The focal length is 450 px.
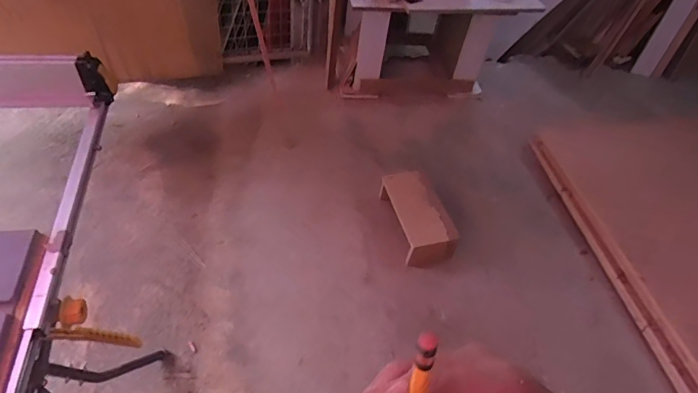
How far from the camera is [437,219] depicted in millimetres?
1666

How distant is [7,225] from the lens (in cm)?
175.8

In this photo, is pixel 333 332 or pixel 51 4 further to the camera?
pixel 51 4

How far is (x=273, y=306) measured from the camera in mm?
1643

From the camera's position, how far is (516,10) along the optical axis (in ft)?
7.337

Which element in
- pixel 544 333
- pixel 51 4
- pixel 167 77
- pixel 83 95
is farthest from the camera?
pixel 167 77

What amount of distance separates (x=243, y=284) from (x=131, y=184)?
0.853m

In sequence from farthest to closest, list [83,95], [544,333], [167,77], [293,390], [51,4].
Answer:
[167,77] > [51,4] > [544,333] > [293,390] > [83,95]

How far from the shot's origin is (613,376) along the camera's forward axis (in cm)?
156.4

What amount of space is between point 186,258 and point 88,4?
122.5 cm

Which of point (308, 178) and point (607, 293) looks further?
point (308, 178)

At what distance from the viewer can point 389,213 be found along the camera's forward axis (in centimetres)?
186.8

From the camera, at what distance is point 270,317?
161.2cm

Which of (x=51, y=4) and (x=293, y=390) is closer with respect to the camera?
(x=293, y=390)

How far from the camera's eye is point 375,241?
1806mm

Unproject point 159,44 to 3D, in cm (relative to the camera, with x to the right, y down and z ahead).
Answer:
(-91.5, -73.6, 217.3)

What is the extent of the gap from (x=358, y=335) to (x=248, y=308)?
1.357 feet

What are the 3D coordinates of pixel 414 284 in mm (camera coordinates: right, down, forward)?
(251, 341, 1731)

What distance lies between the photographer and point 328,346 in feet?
5.260

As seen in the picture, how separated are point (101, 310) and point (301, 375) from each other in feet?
2.420

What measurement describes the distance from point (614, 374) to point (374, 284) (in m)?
0.891

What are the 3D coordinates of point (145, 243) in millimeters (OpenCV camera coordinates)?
(-782, 179, 1724)

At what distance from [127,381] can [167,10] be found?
1602mm
